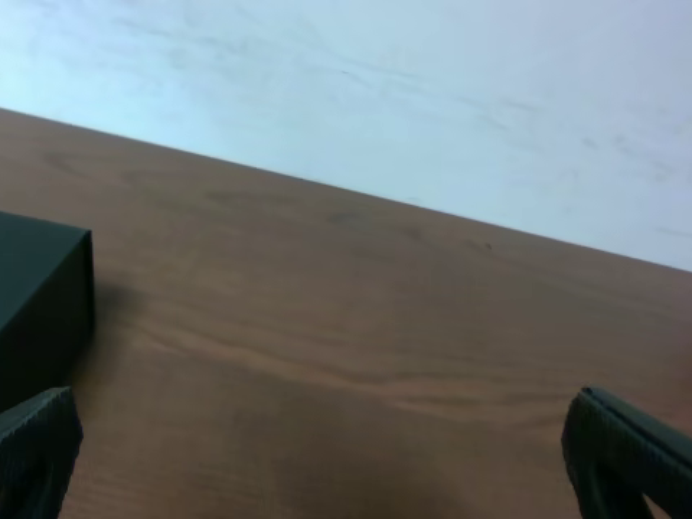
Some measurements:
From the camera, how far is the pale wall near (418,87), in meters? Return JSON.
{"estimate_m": 0.563}
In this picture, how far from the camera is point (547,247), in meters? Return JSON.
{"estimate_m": 0.637}
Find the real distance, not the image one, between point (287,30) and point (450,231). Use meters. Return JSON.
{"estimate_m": 0.308}
